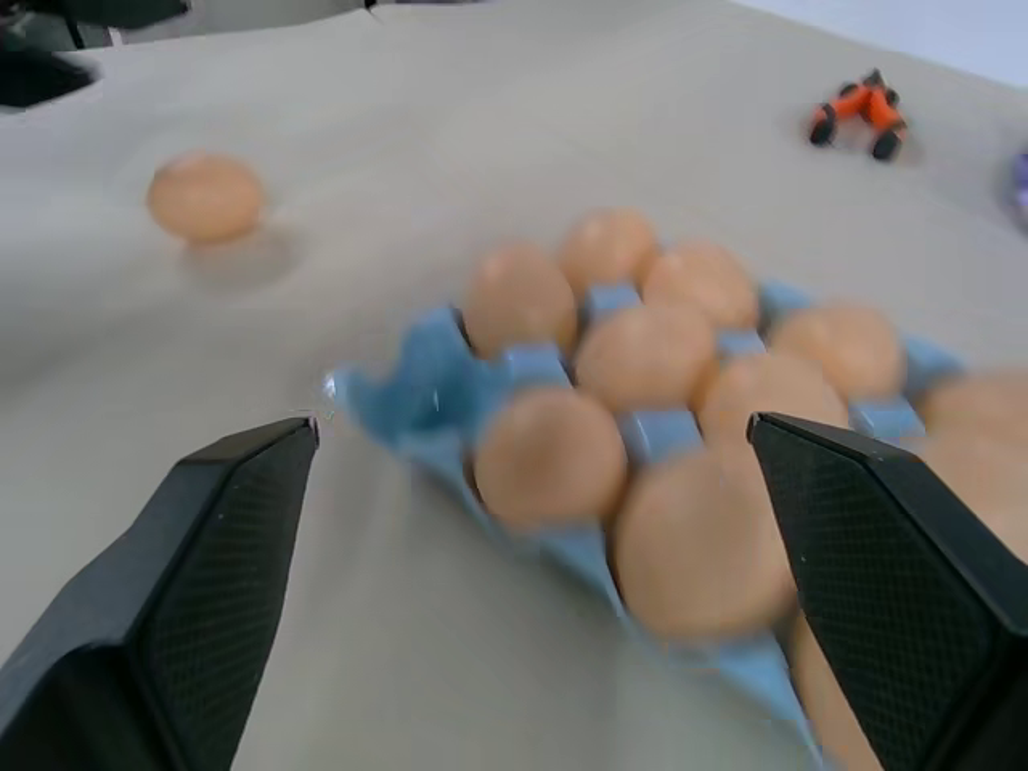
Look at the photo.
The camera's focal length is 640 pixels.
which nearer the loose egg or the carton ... The carton
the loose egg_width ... 52 mm
